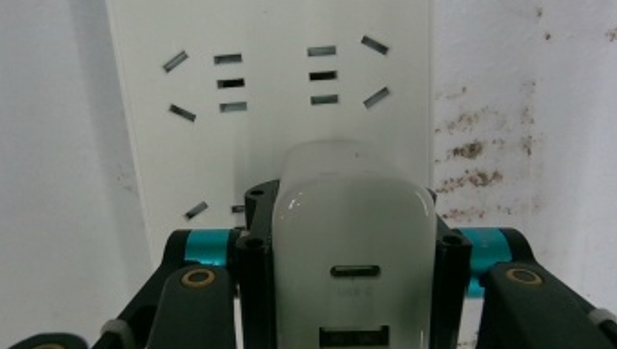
In camera coordinates, the white plastic USB charger at x=354, y=288 has a depth of 3 in.
Compared with point x=204, y=113, point x=545, y=20 is farther from the lens by 1 in.
In the real scene, point x=204, y=113 and point x=588, y=240 are separated by 6 in, point to point.
From where the picture was taken, point x=588, y=240 is about 6 in away.
